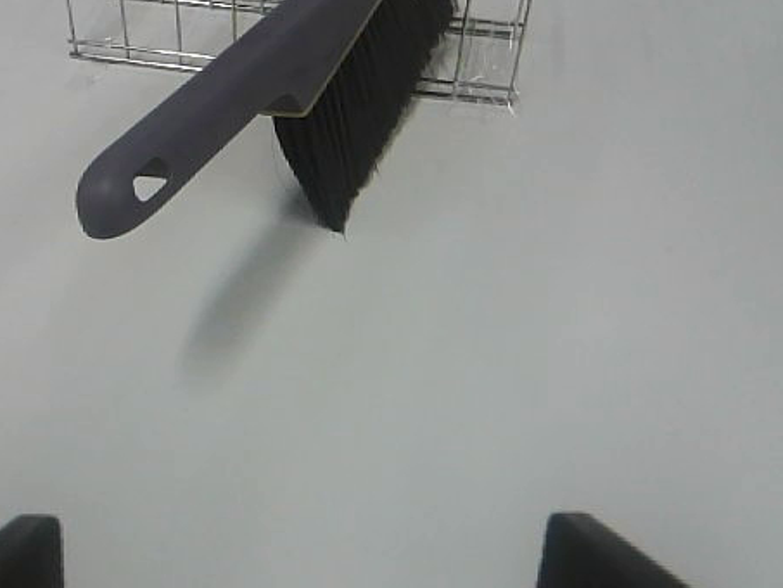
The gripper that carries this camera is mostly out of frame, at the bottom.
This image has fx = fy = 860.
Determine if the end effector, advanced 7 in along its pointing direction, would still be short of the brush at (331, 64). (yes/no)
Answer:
yes
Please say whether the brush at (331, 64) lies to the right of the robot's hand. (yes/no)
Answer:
yes
